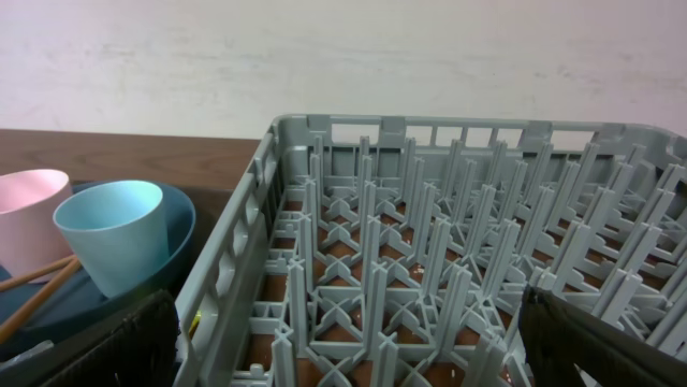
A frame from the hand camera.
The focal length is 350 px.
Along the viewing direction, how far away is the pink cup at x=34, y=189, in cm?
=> 30.9 cm
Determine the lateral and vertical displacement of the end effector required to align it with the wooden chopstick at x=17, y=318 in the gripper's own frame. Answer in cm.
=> left 21.6 cm and down 10.1 cm
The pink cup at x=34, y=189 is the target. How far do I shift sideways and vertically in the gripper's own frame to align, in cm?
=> left 27.5 cm and down 5.5 cm
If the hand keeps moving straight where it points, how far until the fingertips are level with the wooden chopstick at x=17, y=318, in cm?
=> 10.1 cm
